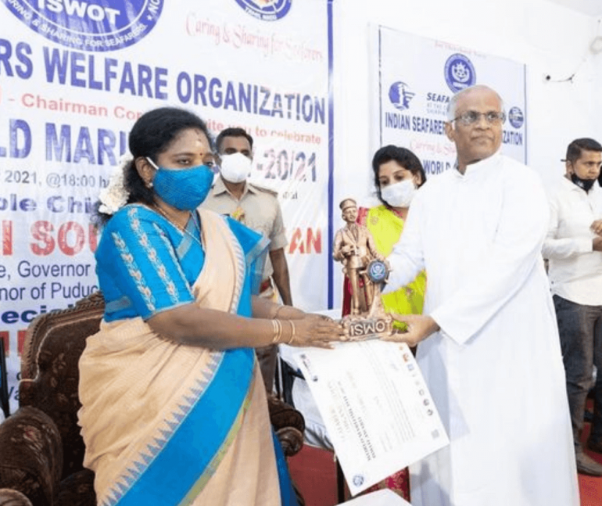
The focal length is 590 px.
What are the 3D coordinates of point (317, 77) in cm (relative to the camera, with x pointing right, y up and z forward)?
(10, 108, 362)

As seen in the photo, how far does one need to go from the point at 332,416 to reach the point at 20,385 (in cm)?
113

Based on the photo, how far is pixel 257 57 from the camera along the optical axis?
11.1 ft

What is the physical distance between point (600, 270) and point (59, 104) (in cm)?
280

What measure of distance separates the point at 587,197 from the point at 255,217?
70.7 inches

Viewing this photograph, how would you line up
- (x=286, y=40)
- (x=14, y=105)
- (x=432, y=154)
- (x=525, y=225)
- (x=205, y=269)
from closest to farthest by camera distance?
(x=205, y=269), (x=525, y=225), (x=14, y=105), (x=286, y=40), (x=432, y=154)

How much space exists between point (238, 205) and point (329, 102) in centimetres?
111

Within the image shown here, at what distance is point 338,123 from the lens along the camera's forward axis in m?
3.76

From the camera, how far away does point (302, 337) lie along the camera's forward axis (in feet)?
4.42

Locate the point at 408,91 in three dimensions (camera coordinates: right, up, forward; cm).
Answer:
(74, 111, 406)

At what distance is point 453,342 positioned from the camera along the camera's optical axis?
1.78m

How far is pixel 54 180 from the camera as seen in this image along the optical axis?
9.00 ft

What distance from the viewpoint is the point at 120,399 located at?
4.27 ft

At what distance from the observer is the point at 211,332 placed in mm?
1262

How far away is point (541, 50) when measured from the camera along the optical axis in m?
4.99

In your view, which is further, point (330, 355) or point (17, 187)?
point (17, 187)

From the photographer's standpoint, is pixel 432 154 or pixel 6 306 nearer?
pixel 6 306

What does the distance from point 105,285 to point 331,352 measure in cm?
55

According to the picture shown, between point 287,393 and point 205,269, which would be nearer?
point 205,269

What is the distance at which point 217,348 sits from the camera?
1314mm

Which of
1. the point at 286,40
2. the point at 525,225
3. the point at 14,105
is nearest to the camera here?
the point at 525,225

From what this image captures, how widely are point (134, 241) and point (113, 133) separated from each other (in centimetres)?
183

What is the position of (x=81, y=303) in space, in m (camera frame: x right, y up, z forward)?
(-0.79, -0.18, 2.14)
